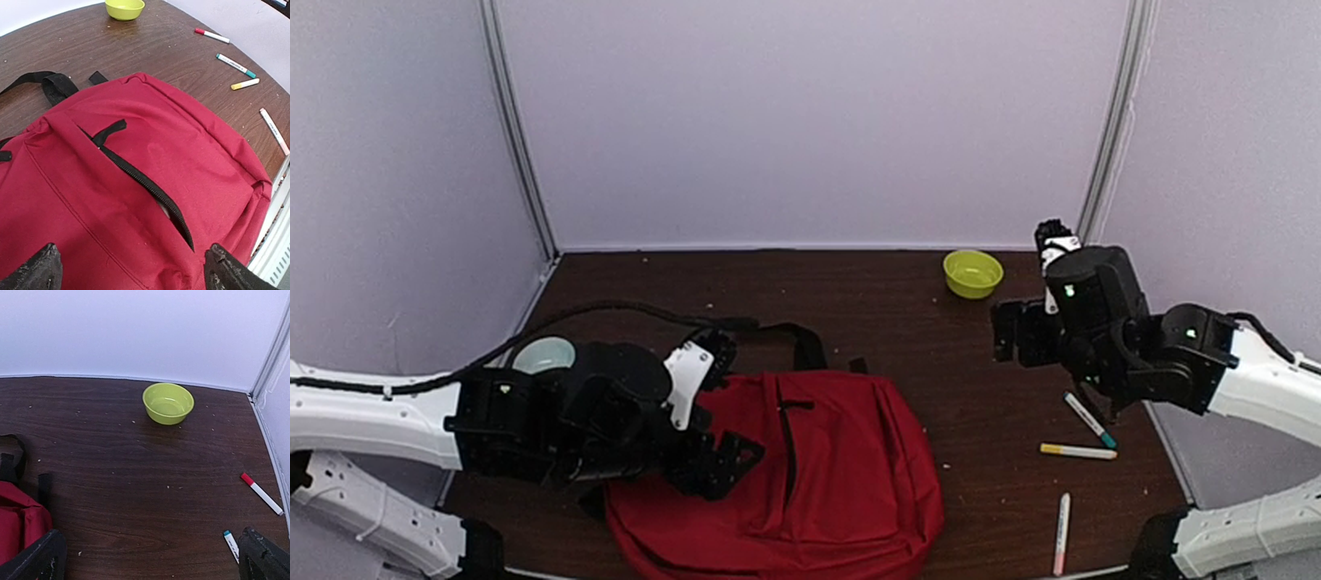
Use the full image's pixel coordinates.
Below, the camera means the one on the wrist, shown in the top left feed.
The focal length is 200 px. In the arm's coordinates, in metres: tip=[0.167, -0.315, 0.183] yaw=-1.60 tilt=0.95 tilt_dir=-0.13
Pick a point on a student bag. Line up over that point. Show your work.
Student bag: at (204, 163)
Where the gripper would land: (118, 256)
Gap right in the picture ≈ 0.102 m
Gap up in the picture ≈ 0.106 m
Picture right, in the arm's axes = (cos(yaw), sin(yaw)) = (cos(-1.60), sin(-1.60)) = (-0.029, -1.000)
Picture up, in the arm's axes = (-sin(yaw), cos(yaw)) = (1.000, -0.029)
Move = gap right * picture right + gap up * picture up = 0.102 * (-0.029, -1.000) + 0.106 * (1.000, -0.029) = (0.103, -0.105) m
New position = tip + move = (0.167, -0.315) + (0.103, -0.105) = (0.270, -0.420) m
Length of the move = sqrt(0.103^2 + (-0.105)^2) = 0.147 m
Lined up to begin with (within 0.02 m)? 0.147 >= 0.02, so no
